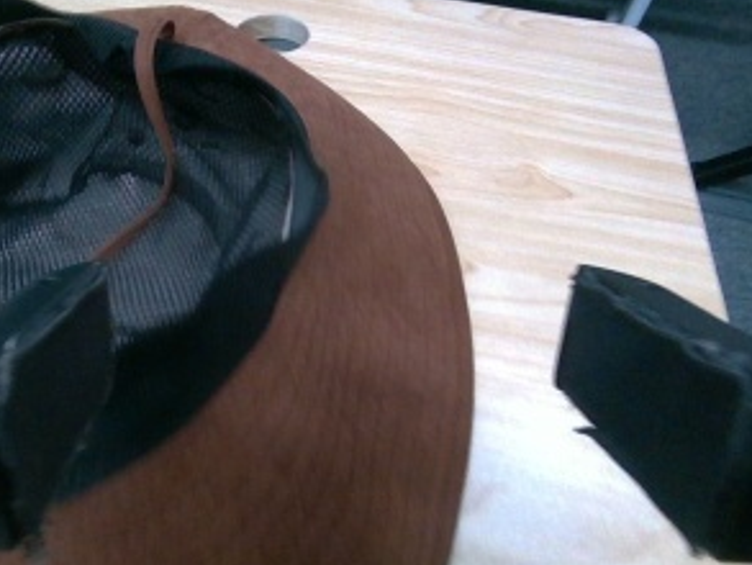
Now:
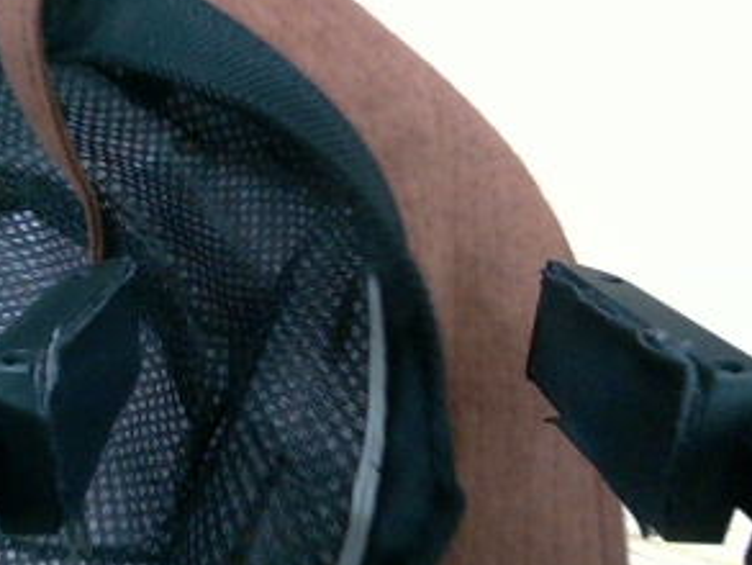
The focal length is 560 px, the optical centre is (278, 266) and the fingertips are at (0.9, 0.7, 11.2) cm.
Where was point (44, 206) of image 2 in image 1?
[137, 170]
